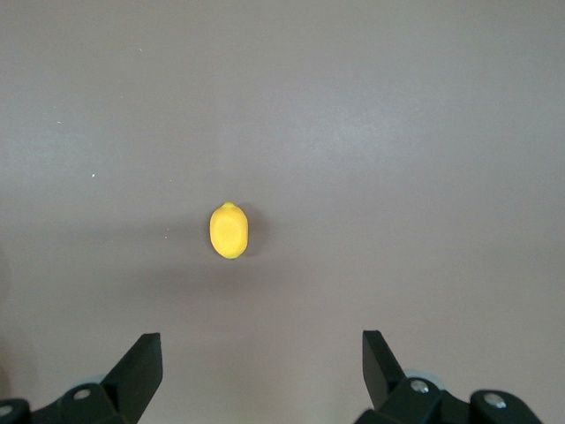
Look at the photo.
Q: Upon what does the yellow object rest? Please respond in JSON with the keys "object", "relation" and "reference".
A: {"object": "lemon", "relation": "on", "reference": "grey surface"}
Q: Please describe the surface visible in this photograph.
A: A plain, smooth grey surface.
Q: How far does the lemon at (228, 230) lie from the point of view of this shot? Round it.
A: ~53 cm.
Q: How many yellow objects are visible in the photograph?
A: One yellow object.
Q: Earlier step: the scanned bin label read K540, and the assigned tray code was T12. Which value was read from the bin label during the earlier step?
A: The bin label read K540.
